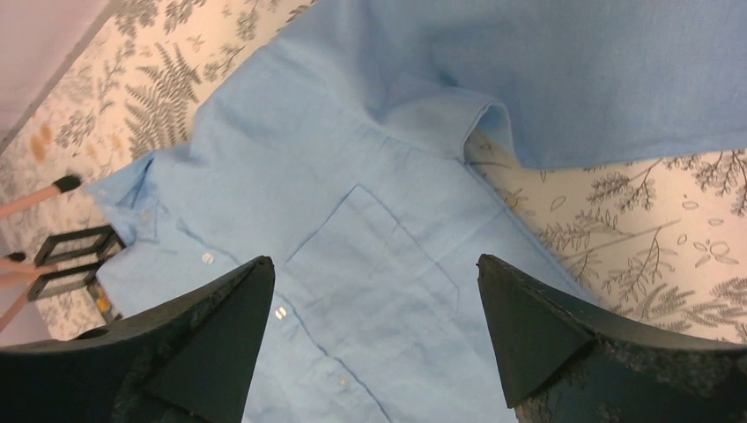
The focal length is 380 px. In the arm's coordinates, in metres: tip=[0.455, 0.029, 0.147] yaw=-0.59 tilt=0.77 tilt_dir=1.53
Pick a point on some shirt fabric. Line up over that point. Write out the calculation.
Shirt fabric: at (320, 180)
Spot straight below the gripper: (467, 199)
Error right in the image ~ -0.126 m
Error up in the image ~ 0.006 m
Image right, in the arm's axes = (cos(yaw), sin(yaw)) = (cos(-0.59), sin(-0.59)) = (0.831, -0.556)
Image up, in the arm's axes = (-sin(yaw), cos(yaw)) = (0.556, 0.831)
Move = error right * image right + error up * image up = -0.126 * (0.831, -0.556) + 0.006 * (0.556, 0.831) = (-0.101, 0.075) m
New position = tip + move = (0.455, 0.029) + (-0.101, 0.075) = (0.354, 0.104) m
Length of the move = sqrt((-0.101)**2 + 0.075**2) = 0.126 m
Lined up to begin with (within 0.02 m)? 0.126 >= 0.02, so no
